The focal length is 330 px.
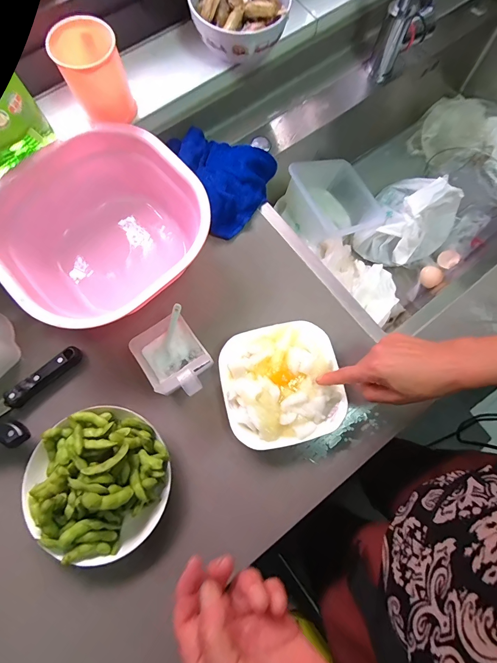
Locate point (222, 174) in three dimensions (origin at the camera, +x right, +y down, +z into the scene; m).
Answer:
(-0.040, -0.245, 0.505)

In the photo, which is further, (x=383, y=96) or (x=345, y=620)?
(x=383, y=96)

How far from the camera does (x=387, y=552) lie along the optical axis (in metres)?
0.34

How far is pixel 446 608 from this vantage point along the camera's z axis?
23.8 cm

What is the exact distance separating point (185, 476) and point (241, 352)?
0.597 ft

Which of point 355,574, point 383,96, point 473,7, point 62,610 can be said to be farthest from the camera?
point 383,96

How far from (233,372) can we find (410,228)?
0.46m

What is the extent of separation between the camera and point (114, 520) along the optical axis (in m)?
0.38

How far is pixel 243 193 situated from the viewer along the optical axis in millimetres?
513

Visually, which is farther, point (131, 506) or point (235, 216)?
point (235, 216)

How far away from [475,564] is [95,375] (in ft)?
1.52

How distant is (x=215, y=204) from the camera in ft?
1.65

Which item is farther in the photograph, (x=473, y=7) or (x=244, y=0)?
(x=473, y=7)

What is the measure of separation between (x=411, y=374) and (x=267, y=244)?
0.29m

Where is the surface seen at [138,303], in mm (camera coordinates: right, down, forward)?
(-134, -34, 398)

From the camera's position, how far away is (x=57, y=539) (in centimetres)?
37.8

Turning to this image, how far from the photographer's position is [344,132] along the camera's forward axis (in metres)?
0.93

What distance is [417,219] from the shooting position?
0.62 m

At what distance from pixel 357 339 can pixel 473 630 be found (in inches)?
13.17

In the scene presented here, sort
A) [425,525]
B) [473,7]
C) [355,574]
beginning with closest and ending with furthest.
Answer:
[425,525] < [355,574] < [473,7]

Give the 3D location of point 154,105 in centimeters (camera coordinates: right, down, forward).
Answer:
(-15.4, -37.3, 53.3)

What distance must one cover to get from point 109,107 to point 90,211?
14.6 centimetres

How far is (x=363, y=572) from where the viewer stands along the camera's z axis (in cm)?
38.1
